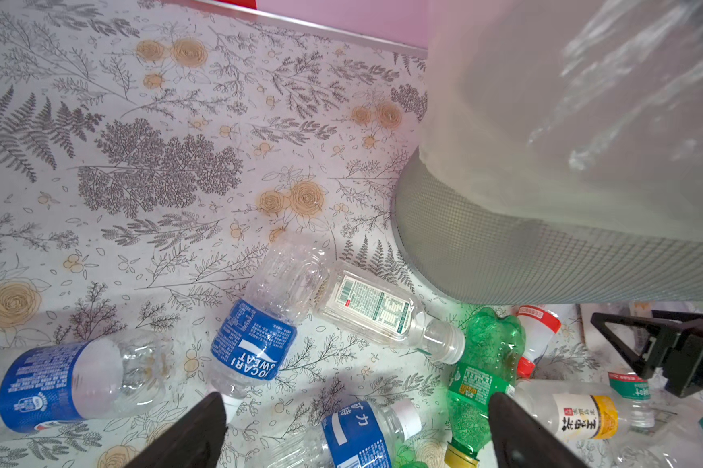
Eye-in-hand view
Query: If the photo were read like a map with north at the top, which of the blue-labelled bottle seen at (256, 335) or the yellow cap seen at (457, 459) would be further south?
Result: the yellow cap
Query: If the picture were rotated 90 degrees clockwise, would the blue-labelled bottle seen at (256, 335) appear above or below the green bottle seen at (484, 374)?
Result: above
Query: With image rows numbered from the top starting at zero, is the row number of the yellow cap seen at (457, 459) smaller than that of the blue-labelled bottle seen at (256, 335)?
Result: no
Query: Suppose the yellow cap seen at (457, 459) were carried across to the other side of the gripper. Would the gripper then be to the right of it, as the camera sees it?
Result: yes
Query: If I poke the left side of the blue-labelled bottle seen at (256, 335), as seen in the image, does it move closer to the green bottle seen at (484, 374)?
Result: yes
